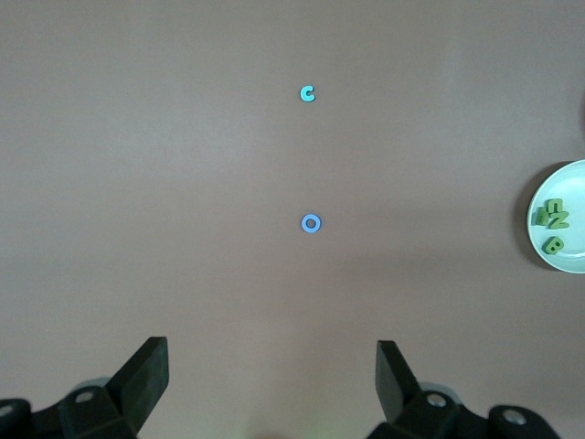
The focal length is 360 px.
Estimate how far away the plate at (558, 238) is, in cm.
62.6
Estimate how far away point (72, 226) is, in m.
0.641
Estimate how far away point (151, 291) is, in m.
0.657
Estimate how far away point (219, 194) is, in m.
0.627
